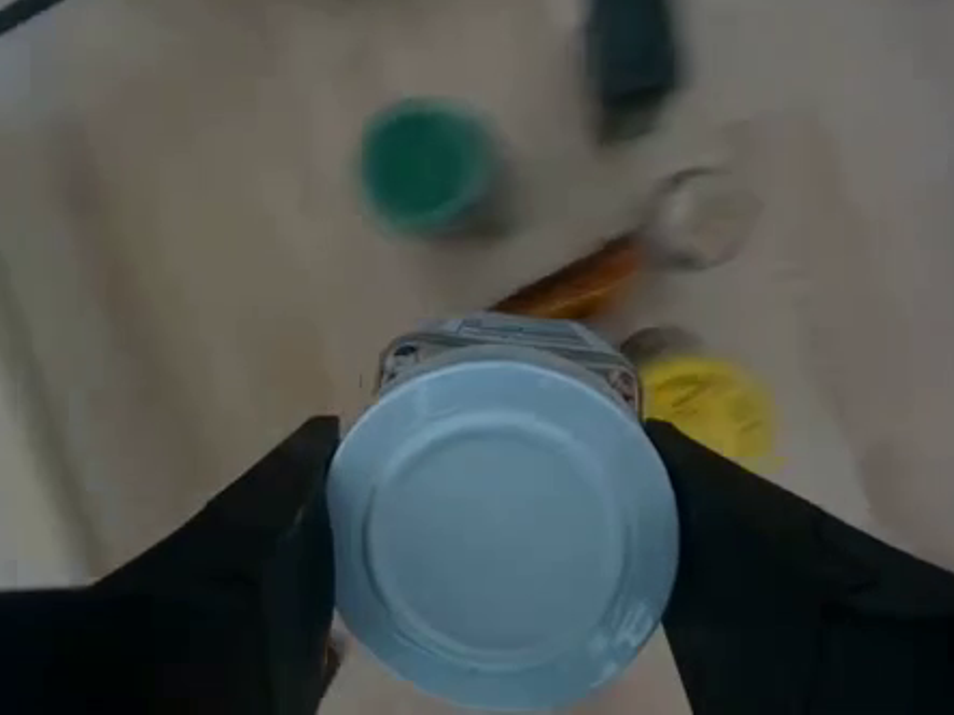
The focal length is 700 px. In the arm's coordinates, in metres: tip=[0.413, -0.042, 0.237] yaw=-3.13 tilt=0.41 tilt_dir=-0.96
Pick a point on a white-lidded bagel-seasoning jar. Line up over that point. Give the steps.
White-lidded bagel-seasoning jar: pixel (502, 533)
Spot straight below the gripper: (500, 455)
Gap right in the picture ≈ 0.004 m
Gap up in the picture ≈ -0.005 m
Picture right, in the arm's axes = (cos(yaw), sin(yaw)) = (cos(-3.13), sin(-3.13)) = (-1.000, -0.012)
Picture up, in the arm's axes = (-sin(yaw), cos(yaw)) = (0.012, -1.000)
Move = gap right · picture right + gap up · picture up = 0.004 · (-1.000, -0.012) + (-0.005) · (0.012, -1.000) = (-0.004, 0.005) m
Target = tip + move = (0.413, -0.042) + (-0.004, 0.005) = (0.409, -0.037) m
Distance to move = √((-0.004)² + 0.005²) = 0.006 m
Lined up before moving (within 0.02 m)? 0.006 < 0.02, so yes
